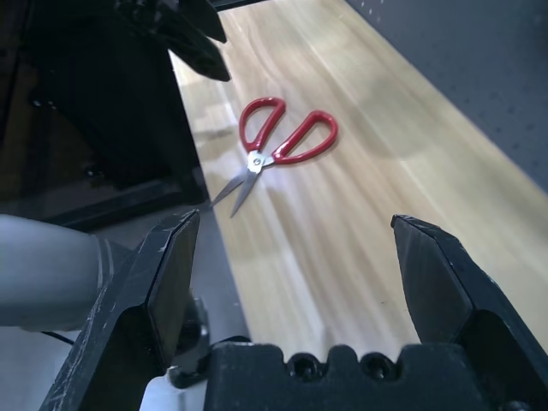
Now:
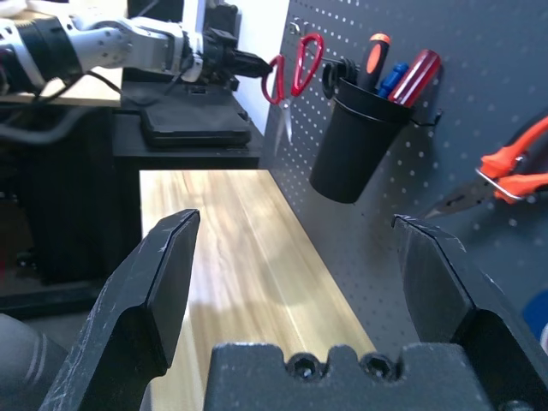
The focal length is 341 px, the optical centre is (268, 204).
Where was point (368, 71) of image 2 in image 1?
out of view
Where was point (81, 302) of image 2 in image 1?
[155, 201]
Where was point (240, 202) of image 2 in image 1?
[301, 36]
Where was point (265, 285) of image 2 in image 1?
[362, 137]
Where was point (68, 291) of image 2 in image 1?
[140, 192]
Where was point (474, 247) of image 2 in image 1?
out of view
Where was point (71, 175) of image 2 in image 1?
[94, 62]
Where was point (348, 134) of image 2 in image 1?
out of view
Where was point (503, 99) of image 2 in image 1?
out of view
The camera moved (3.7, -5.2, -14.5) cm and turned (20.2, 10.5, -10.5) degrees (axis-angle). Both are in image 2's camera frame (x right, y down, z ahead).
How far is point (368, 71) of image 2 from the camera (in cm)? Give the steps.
In image 1: out of view, so can't triangulate
Estimated depth ≈ 35.3 cm
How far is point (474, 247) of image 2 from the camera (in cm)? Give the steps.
In image 1: out of view, so can't triangulate
Estimated depth ≈ 31.8 cm
